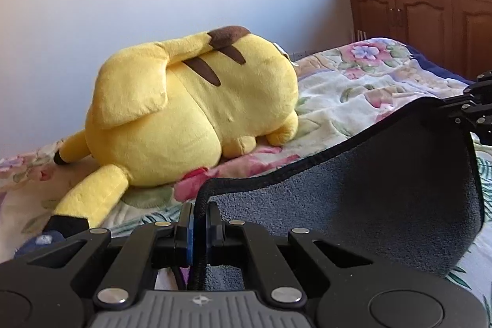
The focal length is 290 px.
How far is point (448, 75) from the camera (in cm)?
59.7
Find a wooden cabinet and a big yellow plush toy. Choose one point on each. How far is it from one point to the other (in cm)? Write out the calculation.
Wooden cabinet: at (436, 25), depth: about 97.4 cm
Big yellow plush toy: at (194, 104), depth: about 45.5 cm
Difference across the image: about 121.8 cm
Depth difference = 97.4 - 45.5 = 51.9 cm
Distance = sqrt(difference across the image^2 + depth difference^2) = sqrt(121.8^2 + 51.9^2) = 132.4 cm
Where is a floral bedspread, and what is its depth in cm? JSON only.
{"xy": [356, 81], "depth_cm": 66.8}
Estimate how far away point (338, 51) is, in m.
0.817
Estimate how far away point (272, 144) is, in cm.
52.4
